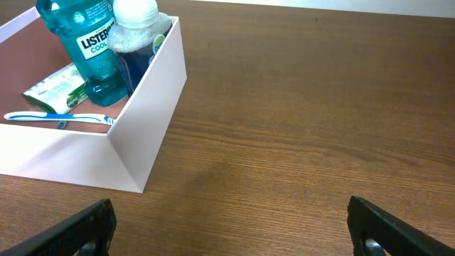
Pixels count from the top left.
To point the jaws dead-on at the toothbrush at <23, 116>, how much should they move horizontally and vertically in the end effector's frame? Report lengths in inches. Left 9.8 in, down 1.3 in.
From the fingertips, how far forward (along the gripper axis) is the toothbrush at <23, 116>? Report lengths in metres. 0.185 m.
